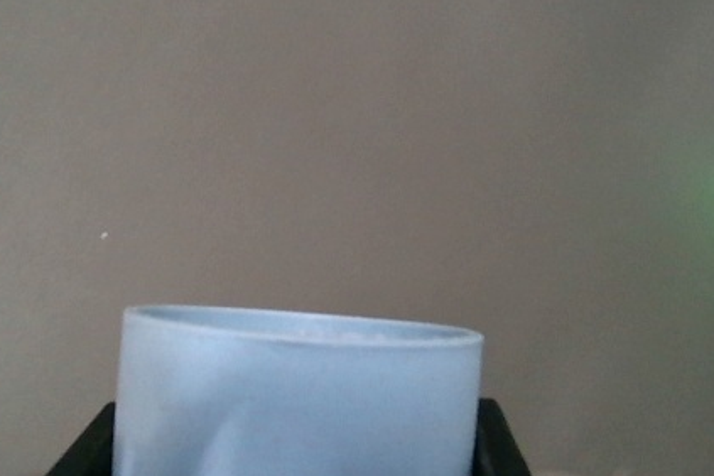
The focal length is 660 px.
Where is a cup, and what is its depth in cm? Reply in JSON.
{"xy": [294, 444], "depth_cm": 10.5}
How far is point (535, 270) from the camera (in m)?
0.56
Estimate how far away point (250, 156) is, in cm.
51.6
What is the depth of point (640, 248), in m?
0.56
